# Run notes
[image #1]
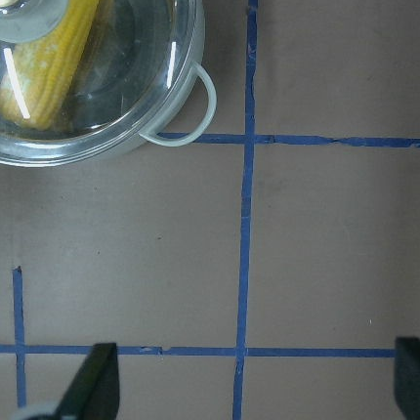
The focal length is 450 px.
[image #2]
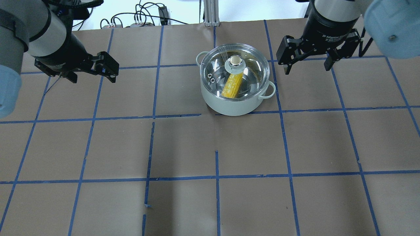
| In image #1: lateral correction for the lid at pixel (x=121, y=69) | left |
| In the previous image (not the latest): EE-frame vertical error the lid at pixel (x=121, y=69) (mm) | up: 142 |
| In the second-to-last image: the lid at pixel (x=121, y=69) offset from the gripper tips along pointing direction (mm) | 276 |
